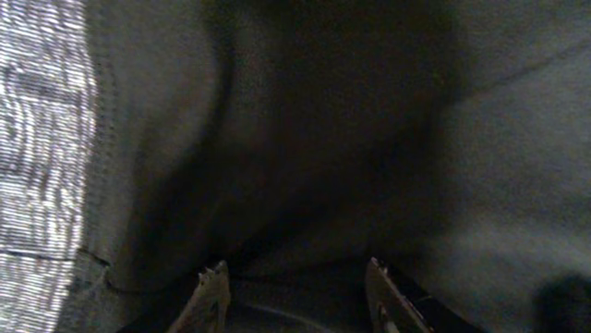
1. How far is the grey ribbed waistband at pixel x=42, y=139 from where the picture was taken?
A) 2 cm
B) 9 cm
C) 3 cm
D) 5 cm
B
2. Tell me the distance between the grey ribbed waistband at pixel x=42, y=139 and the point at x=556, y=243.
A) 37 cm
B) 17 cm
B
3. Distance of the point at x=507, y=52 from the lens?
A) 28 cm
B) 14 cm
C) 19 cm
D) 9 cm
D
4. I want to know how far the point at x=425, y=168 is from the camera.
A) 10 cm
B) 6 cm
A
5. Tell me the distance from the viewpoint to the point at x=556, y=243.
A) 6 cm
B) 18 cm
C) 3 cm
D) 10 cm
D
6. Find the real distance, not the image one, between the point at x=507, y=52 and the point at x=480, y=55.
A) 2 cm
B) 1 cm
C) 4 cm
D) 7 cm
B
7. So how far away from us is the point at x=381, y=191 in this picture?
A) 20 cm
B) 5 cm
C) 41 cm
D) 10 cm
D
